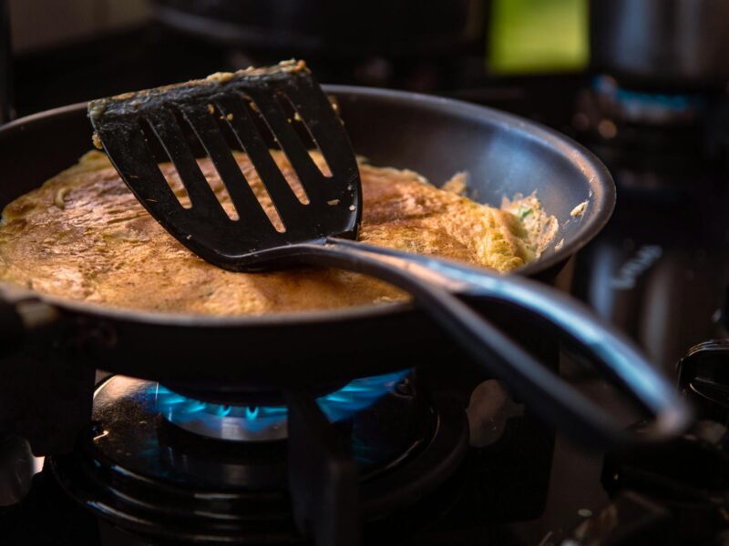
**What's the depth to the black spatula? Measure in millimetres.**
about 550 mm

